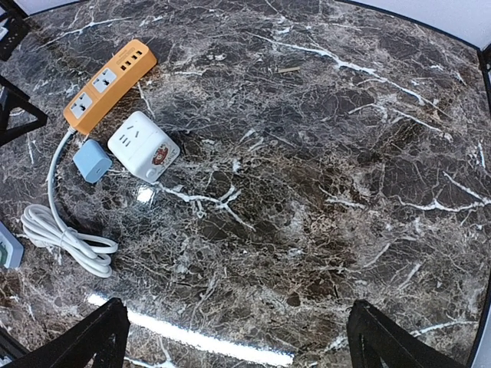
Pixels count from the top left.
how much the gripper must go left-right, up-down and front-back for touching the white cube adapter at pixel (x=143, y=149)?
(A) 4.0 inches to the left, 0.3 inches up, 7.6 inches forward
(B) 4.0 inches to the right, 0.3 inches up, 7.6 inches forward
Answer:
A
Operator here: in the gripper camera, should I jog up or down to aim at the orange power strip at pixel (x=132, y=63)?
(A) down
(B) up
Answer:
B
How far to the side of the end effector does the light blue power strip at pixel (x=12, y=253) lie?
(A) 14.0 inches to the left
(B) 14.0 inches to the right
Answer:
A
So is the orange power strip at pixel (x=132, y=63) left of the fingers, or right of them?
(A) right
(B) left
Answer:
B
How far forward must the end effector still travel before its fingertips draw level with the light blue power strip at pixel (x=12, y=253)?
(A) 4.0 inches
(B) 9.7 inches
(C) 6.3 inches
Answer:
C
